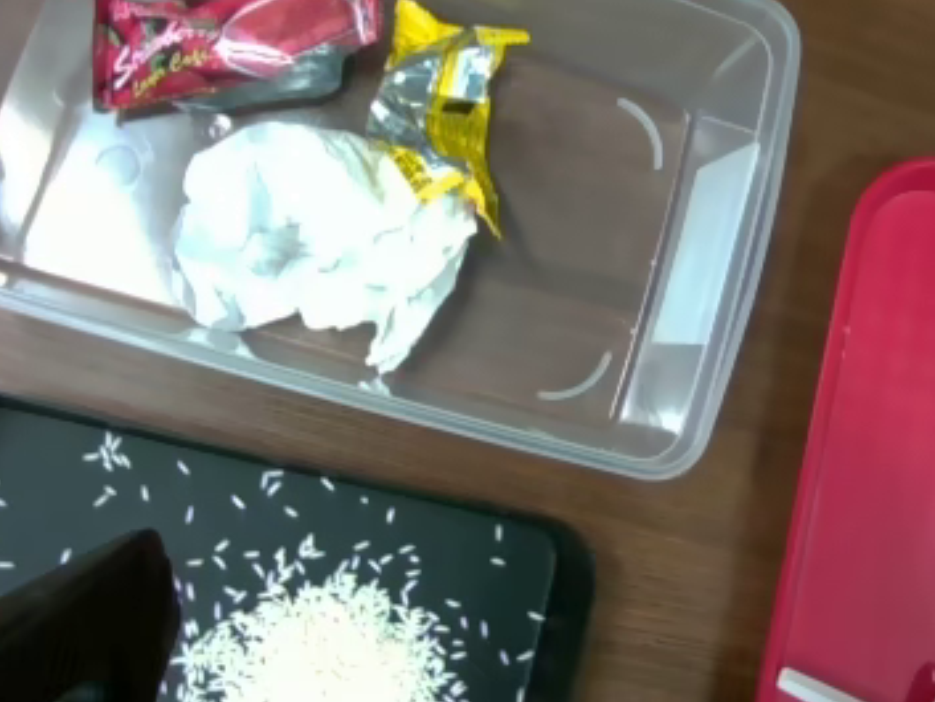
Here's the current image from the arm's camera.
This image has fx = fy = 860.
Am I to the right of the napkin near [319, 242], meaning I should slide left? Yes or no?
yes

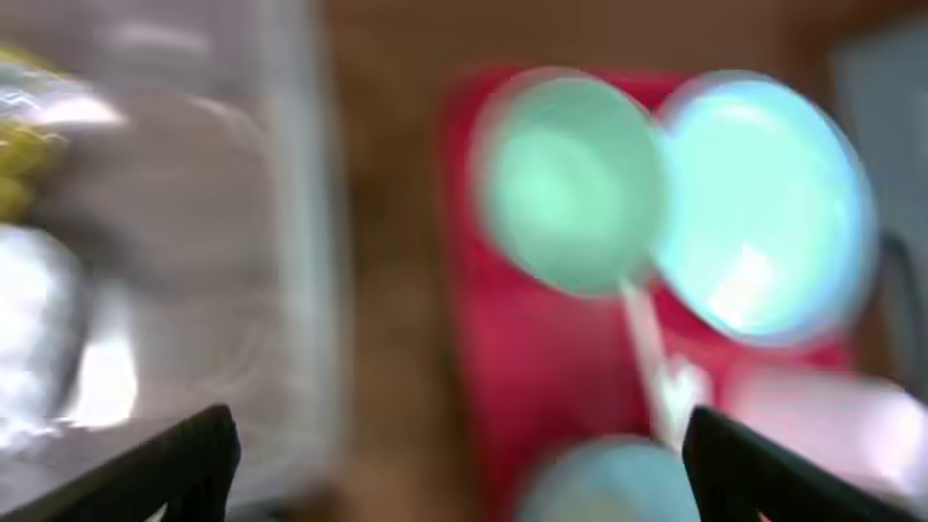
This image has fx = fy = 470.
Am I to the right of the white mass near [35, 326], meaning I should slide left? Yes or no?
yes

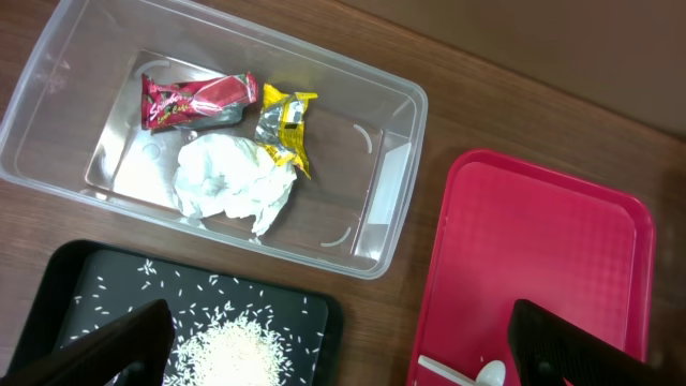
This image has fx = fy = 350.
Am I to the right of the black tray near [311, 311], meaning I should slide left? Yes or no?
yes

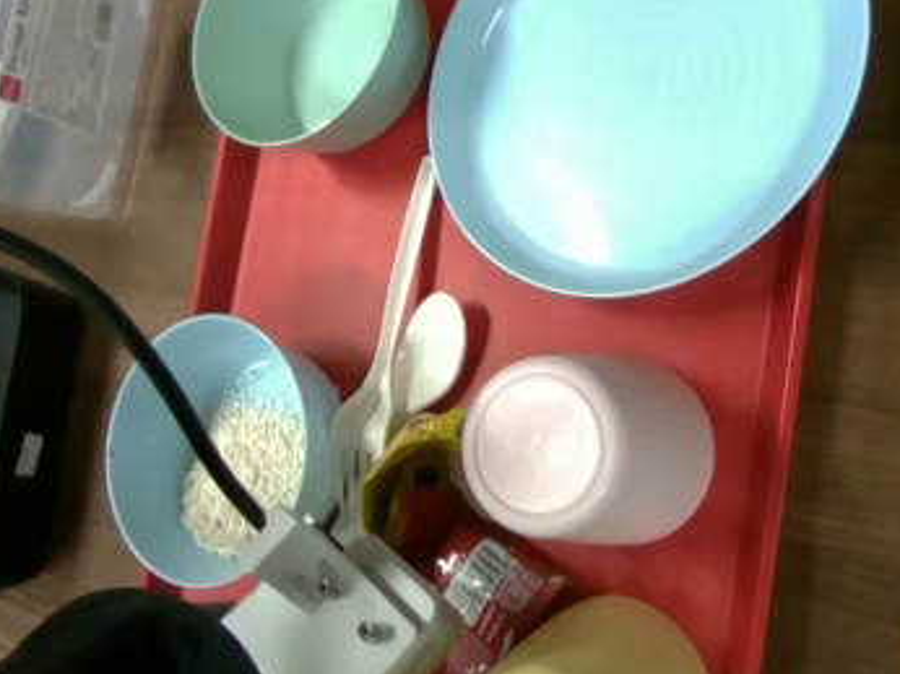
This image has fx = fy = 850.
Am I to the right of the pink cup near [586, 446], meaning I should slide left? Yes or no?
no

